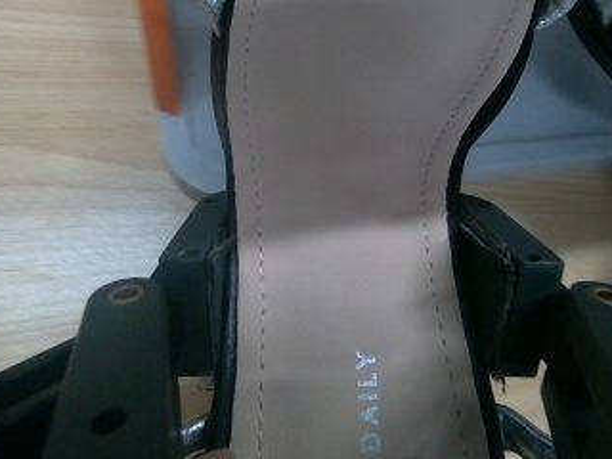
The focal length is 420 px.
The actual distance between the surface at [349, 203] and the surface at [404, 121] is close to two centimetres.
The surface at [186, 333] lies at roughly eight centimetres from the camera.
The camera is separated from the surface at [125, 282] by eight centimetres.
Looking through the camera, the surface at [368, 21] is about nine centimetres away.
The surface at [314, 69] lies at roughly nine centimetres from the camera.
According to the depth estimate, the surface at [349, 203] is nine centimetres from the camera.
